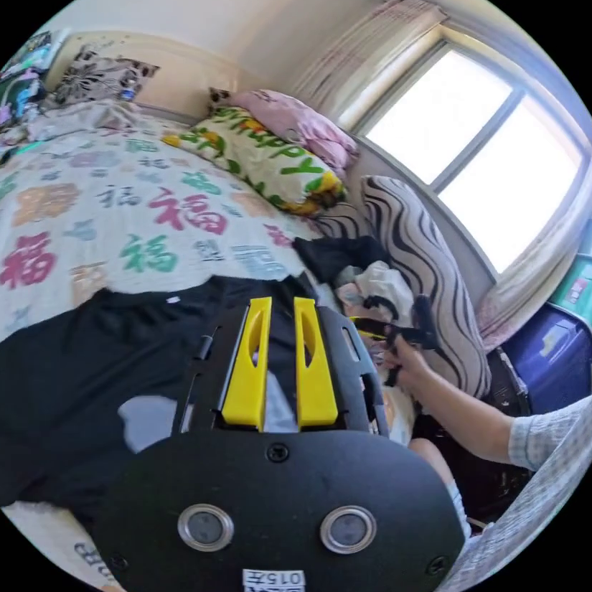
Operator: What's farther from the viewpoint: the point at x=148, y=425 or the point at x=163, y=247?
Robot: The point at x=163, y=247
Operator: Check whether the point at x=175, y=335 lies at a greater depth than the point at x=343, y=195. (yes/no)
Robot: No
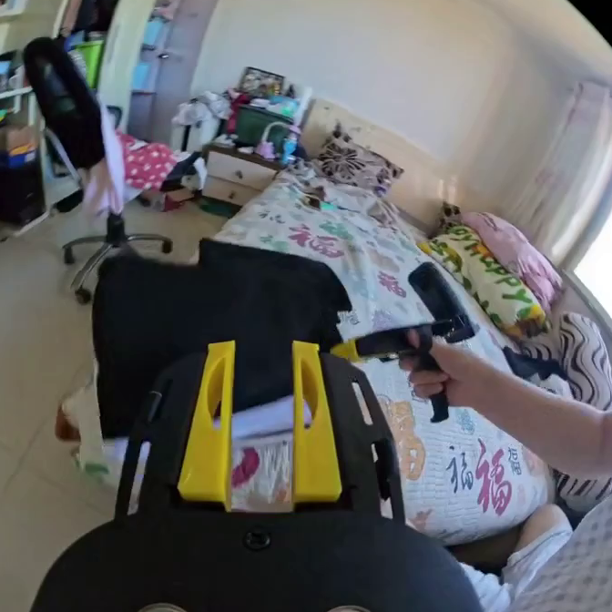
Operator: What's farther from the viewpoint: the point at x=387, y=146 or the point at x=343, y=273?
Robot: The point at x=387, y=146
Operator: Check whether the point at x=477, y=440 lies at a greater depth than the point at x=475, y=280. (yes/no)
Robot: No
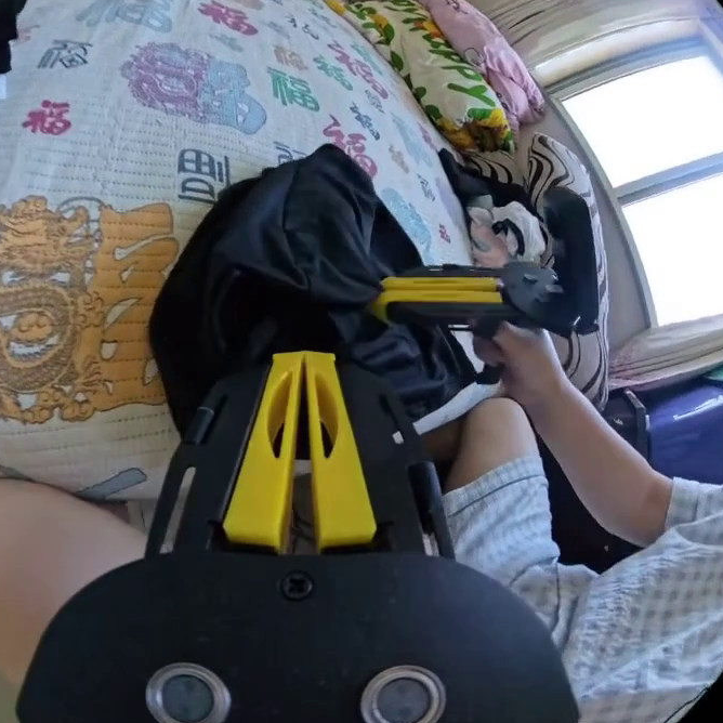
Operator: What's farther from the viewpoint: the point at x=209, y=514 or the point at x=428, y=409?
Robot: The point at x=428, y=409
Operator: Check whether the point at x=130, y=247 lies at a greater depth than the point at x=84, y=266. (yes/no)
Robot: Yes
